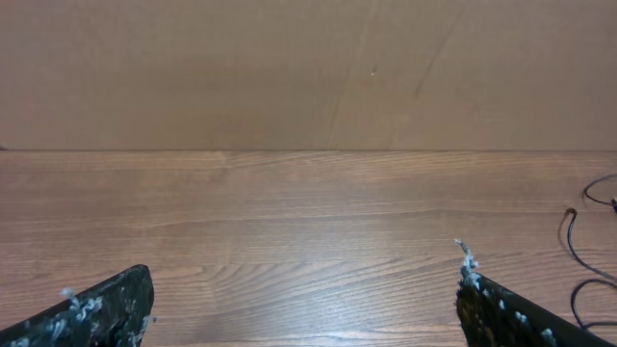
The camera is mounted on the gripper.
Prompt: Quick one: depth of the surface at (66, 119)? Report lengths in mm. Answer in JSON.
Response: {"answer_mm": 582}

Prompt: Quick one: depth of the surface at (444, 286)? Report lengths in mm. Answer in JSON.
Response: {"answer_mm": 590}

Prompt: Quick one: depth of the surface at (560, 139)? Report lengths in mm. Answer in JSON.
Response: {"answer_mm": 760}

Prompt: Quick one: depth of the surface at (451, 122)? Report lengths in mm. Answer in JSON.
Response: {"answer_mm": 679}

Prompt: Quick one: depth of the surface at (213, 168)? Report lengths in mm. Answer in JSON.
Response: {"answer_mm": 672}

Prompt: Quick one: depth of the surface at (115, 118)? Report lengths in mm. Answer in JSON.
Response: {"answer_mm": 589}

